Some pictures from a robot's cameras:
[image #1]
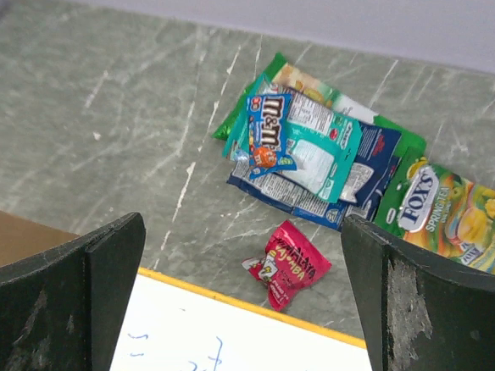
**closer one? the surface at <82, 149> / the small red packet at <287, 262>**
The small red packet at <287, 262>, it seems.

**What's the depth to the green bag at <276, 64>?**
It's roughly 0.537 meters from the lens.

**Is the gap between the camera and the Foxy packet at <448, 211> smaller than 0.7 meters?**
yes

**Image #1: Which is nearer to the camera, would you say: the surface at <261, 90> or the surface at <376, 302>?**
The nearer one is the surface at <376, 302>.

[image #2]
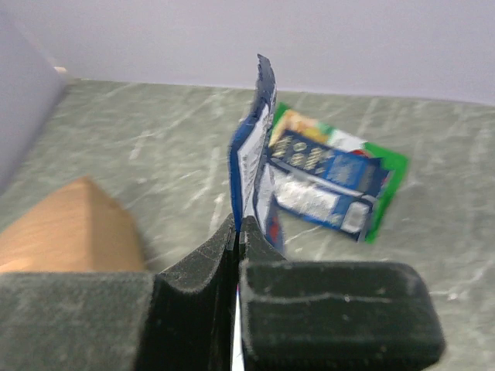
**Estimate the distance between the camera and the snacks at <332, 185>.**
About 0.533 meters from the camera.

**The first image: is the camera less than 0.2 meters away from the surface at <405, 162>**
no

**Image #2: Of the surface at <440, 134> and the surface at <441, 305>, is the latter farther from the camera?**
no

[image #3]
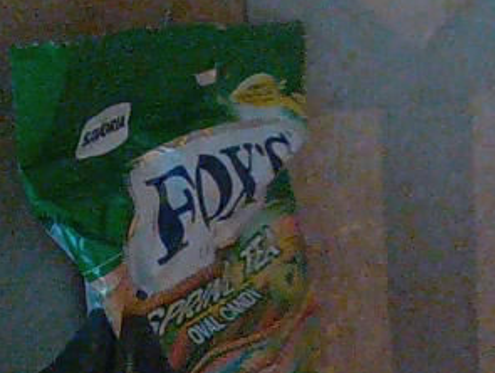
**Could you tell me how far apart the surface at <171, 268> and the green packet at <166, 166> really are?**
They're about 0.023 meters apart.

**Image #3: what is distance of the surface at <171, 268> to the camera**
Estimated at 0.150 meters.

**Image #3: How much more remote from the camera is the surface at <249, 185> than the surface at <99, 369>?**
About 0.064 meters further away.

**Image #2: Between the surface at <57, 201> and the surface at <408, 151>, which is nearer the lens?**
Should be the surface at <57, 201>.

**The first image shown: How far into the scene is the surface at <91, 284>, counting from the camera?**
Somewhere near 0.102 meters.

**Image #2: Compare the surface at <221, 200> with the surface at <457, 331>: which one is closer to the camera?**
Looks like the surface at <457, 331>.

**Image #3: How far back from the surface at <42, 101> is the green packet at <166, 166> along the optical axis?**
I'd say 0.023 meters.

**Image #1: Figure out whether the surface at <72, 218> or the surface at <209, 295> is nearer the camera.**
That would be the surface at <209, 295>.

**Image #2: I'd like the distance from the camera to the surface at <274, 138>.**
Estimated at 0.592 meters.

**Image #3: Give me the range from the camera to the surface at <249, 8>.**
Looks like 0.228 meters.

